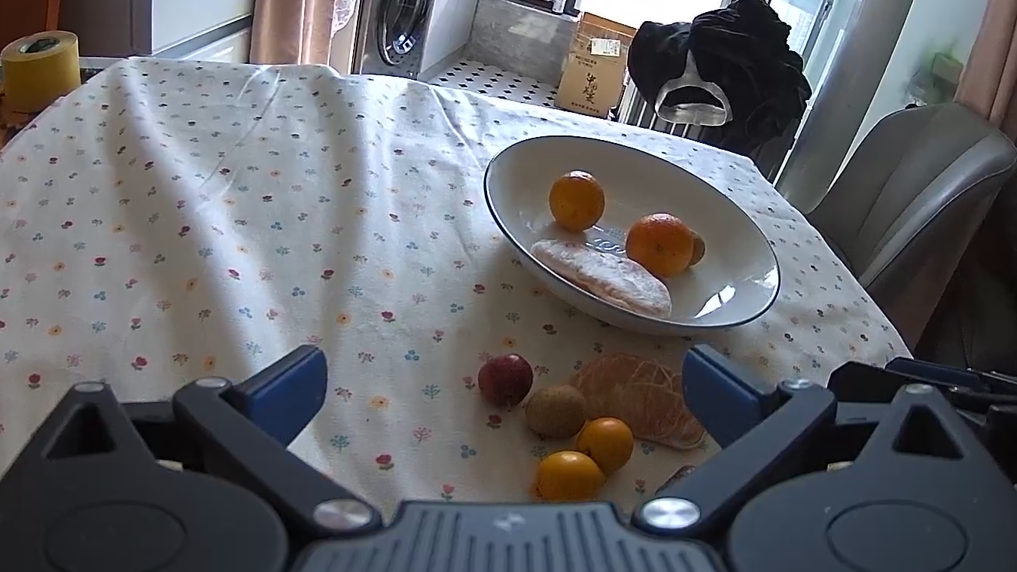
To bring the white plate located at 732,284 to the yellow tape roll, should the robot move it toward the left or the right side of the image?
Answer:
left
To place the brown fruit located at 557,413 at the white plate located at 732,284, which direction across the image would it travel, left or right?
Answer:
right
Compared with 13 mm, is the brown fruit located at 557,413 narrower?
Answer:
no
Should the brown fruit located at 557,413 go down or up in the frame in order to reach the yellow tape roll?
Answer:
up
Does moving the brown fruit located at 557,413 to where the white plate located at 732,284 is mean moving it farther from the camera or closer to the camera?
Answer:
farther
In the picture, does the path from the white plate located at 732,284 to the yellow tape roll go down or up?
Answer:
up
